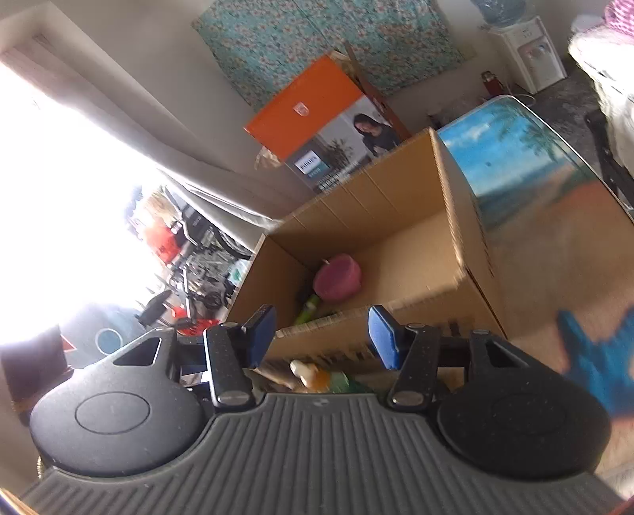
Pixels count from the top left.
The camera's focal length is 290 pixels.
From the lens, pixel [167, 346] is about 0.075 m away.
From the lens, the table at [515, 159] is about 0.332 m away.
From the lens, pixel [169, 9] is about 1.278 m away.
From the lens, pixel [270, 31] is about 1.389 m away.
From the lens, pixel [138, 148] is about 1.236 m away.
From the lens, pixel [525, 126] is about 0.349 m away.
